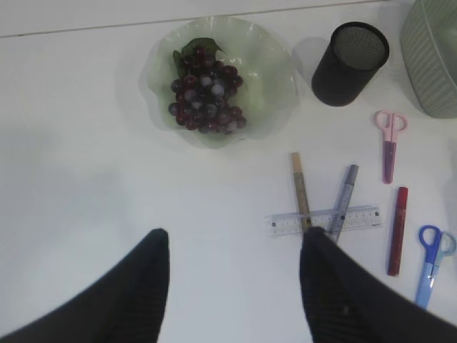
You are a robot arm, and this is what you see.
lateral correction for the ruler seen at <280, 225> ... right
the ruler seen at <280, 225> distance along gripper axis ... 330 mm
